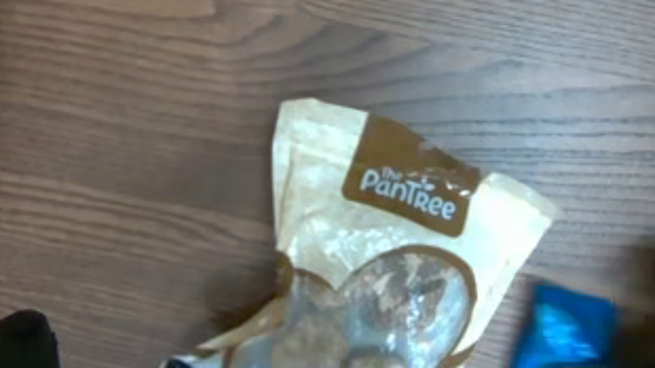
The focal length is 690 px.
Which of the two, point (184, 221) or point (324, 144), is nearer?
point (324, 144)

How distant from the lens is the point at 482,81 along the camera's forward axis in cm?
40.0

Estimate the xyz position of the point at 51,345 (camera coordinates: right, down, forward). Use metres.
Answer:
(-0.038, 0.022, 0.103)

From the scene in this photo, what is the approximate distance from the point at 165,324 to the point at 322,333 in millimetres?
108

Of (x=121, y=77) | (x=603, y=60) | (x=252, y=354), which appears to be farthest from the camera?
(x=121, y=77)

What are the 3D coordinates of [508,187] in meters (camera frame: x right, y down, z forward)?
(0.104, 0.002, 0.388)

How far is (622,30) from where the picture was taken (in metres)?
0.39

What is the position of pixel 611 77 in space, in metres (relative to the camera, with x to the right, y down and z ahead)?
(0.171, -0.064, 0.392)

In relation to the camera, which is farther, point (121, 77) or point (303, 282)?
point (121, 77)

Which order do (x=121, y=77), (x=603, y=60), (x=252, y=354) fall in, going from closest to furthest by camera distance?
(x=252, y=354), (x=603, y=60), (x=121, y=77)

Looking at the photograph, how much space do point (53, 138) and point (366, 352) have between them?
223 millimetres

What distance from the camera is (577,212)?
0.40 m

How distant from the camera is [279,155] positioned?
1.249 ft

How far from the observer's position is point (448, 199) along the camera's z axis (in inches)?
14.55

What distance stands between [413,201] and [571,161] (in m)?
0.11

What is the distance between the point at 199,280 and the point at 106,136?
0.10m

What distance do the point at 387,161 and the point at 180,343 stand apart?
0.544 feet

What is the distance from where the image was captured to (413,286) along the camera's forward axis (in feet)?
1.21

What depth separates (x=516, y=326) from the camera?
15.89 inches

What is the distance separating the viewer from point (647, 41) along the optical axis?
38.9 centimetres

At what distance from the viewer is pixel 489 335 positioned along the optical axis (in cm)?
40.5

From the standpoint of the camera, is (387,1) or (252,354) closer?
(252,354)

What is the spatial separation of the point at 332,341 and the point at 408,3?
0.20 m
